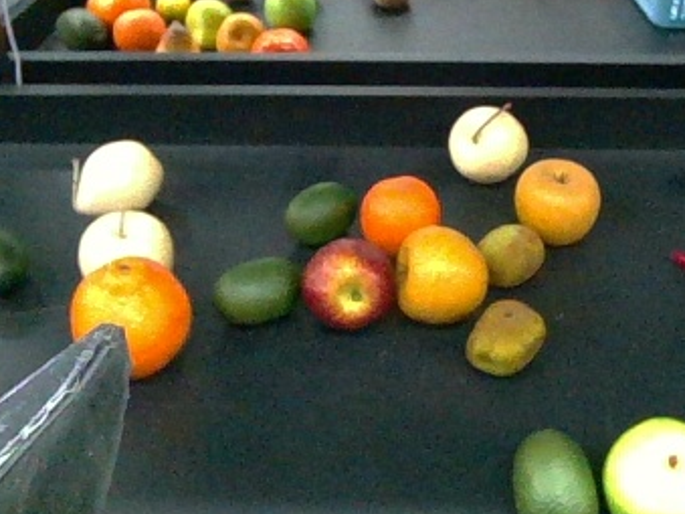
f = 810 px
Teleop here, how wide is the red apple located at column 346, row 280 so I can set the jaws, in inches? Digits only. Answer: 3.1
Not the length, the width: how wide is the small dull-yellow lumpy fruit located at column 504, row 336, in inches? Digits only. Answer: 2.2
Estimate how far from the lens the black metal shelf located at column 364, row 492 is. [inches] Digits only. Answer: 22.6
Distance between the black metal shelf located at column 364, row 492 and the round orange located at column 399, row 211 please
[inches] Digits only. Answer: 11.1
